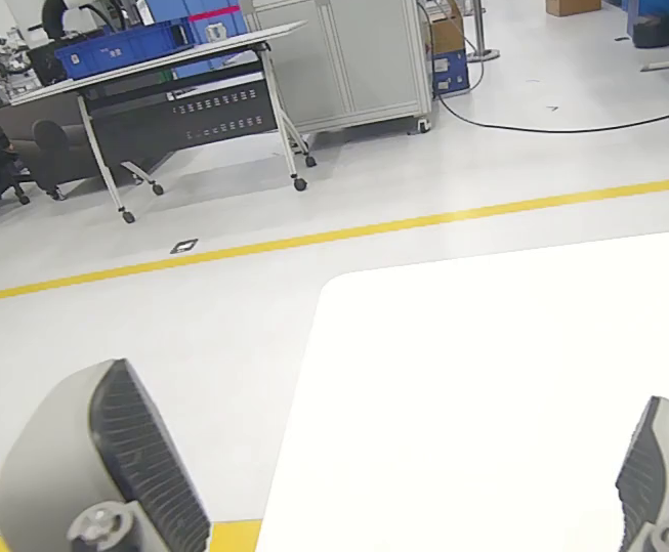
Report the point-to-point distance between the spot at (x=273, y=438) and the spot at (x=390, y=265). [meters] About 0.88 metres
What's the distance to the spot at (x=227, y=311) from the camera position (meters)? About 1.97 metres
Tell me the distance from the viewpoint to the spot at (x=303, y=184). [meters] About 2.83 metres
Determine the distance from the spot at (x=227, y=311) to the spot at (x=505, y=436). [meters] About 1.73 metres
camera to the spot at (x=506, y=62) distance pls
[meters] About 4.19 metres
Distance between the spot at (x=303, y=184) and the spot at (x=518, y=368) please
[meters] About 2.53 metres
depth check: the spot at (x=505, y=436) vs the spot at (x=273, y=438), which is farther The spot at (x=273, y=438)
